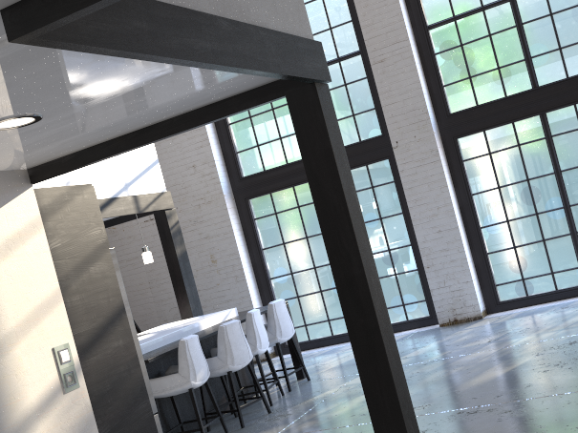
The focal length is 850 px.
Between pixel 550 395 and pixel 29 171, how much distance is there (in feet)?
12.4

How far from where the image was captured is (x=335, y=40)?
1098cm

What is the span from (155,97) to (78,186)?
1690mm

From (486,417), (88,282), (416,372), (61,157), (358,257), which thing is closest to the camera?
(358,257)

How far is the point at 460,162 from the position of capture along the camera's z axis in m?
10.4

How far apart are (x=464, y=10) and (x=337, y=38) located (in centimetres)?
166

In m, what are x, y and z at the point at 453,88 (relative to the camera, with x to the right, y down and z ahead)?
(2.01, -1.57, 10.39)

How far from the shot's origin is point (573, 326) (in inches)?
321

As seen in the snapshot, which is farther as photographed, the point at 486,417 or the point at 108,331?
the point at 486,417

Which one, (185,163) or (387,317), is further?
(185,163)

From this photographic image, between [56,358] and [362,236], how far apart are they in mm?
1857

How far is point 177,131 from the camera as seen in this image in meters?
4.32

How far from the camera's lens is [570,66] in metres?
9.79

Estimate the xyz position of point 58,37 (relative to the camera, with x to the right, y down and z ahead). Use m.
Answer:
(-0.61, -0.47, 2.27)

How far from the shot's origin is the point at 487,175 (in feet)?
33.8

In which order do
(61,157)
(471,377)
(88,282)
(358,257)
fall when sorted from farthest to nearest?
1. (471,377)
2. (88,282)
3. (61,157)
4. (358,257)

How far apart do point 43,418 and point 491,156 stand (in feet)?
23.5

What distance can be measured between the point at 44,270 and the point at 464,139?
6812mm

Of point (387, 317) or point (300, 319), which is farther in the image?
point (300, 319)

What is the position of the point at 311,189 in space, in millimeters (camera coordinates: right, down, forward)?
(106, -124, 3890)

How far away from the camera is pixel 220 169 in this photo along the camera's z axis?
1160cm

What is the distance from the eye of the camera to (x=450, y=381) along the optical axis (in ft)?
23.5

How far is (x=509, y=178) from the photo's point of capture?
10.2m
